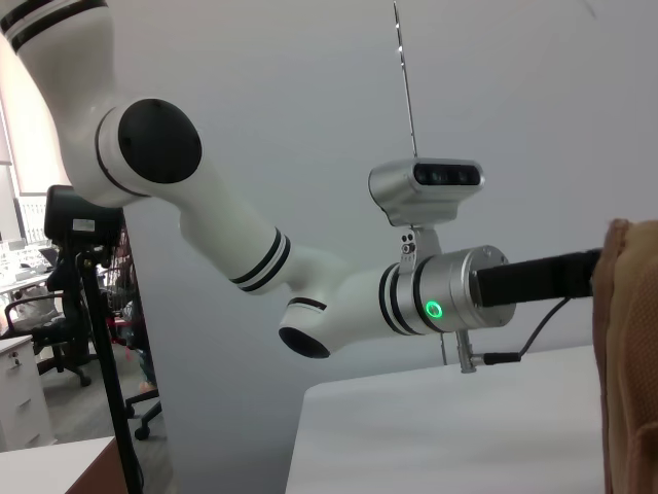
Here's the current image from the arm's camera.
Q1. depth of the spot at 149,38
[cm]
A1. Looks like 79.3 centimetres.

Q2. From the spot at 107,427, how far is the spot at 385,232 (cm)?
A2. About 236.0 centimetres, straight-line.

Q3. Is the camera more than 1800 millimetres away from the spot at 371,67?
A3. No

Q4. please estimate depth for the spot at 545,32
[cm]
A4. I'd say 78.8 centimetres.

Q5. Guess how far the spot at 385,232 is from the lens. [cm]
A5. Roughly 81.6 centimetres from the viewpoint.

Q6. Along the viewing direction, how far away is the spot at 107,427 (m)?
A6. Around 2.759 metres.

